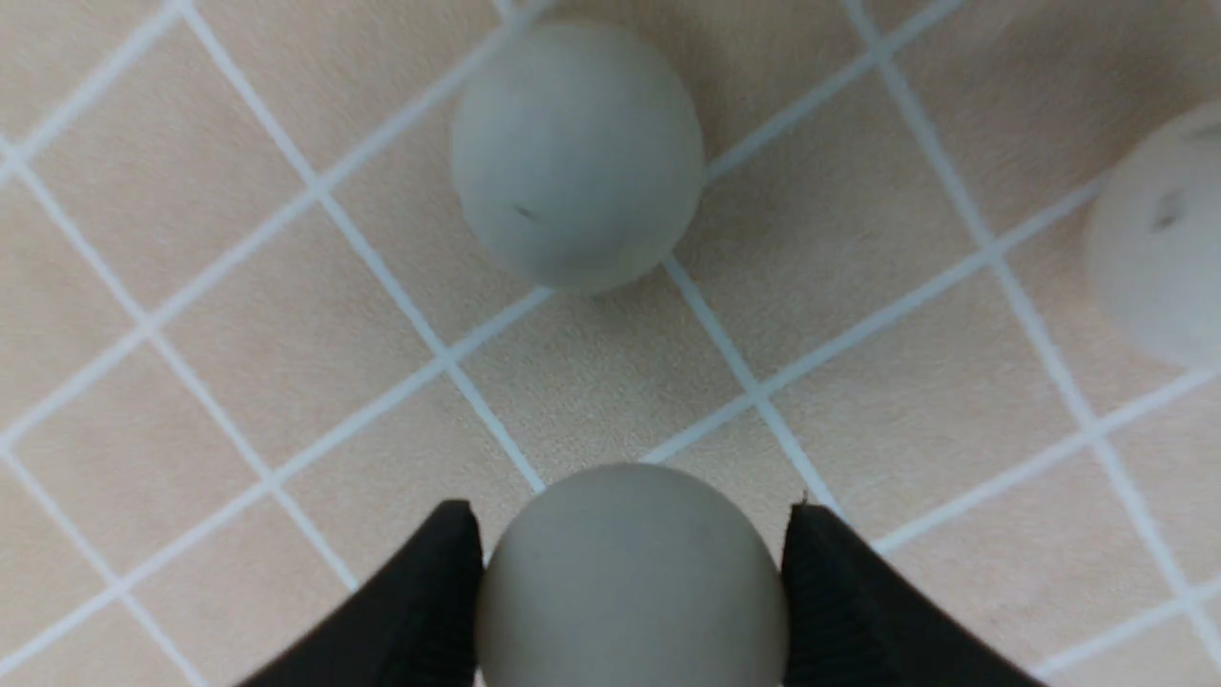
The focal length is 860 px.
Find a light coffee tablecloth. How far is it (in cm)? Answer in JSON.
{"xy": [238, 314], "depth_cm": 16.8}
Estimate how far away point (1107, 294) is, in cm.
13.1
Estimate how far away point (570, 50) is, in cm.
12.1
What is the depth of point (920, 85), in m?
0.144
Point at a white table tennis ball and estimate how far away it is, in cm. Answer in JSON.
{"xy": [629, 573], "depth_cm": 9.6}
